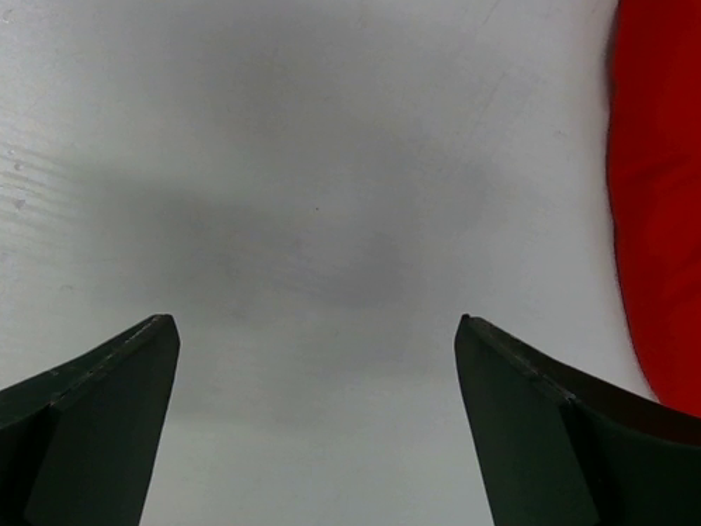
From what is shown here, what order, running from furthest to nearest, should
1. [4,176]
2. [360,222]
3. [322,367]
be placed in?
[322,367]
[360,222]
[4,176]

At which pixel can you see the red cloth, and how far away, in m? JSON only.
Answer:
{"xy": [697, 169], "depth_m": 0.204}

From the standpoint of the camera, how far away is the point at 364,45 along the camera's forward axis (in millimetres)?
168

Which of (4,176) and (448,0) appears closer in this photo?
(4,176)

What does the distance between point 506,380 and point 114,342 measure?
83 millimetres

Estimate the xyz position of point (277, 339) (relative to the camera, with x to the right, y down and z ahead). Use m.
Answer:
(-0.027, 0.028, 0.202)

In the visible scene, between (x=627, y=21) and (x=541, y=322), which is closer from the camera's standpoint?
(x=627, y=21)

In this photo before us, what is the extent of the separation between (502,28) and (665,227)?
0.102 m

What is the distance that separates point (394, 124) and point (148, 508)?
0.174 metres

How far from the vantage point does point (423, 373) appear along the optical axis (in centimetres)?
23.6

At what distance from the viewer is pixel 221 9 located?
0.149 metres

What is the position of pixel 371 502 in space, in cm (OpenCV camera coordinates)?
(1.0, 11.2, 26.2)

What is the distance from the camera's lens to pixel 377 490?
0.850 ft

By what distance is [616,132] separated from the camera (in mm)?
209

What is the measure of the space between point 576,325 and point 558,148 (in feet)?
0.289

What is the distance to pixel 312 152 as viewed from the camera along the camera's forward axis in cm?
17.7

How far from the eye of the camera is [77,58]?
141 millimetres

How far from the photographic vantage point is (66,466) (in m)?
0.084
